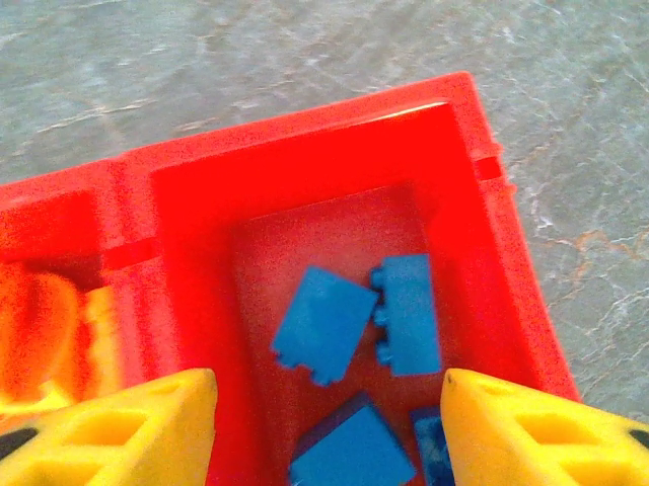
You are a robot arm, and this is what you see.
In this picture, how far from the camera is the blue block @ <318, 334>? Answer: About 16.2 cm
In this picture, how far from the camera is the blue lego @ <352, 448>? Answer: About 15.3 cm
camera view, up or down, to get the fingers pointed at the blue lego @ <352, 448> Answer: Down
